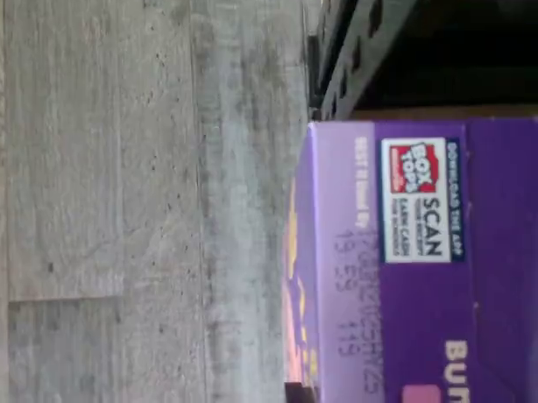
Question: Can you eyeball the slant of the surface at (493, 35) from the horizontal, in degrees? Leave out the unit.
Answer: 48

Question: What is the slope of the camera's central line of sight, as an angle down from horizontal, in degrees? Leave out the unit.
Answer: 85

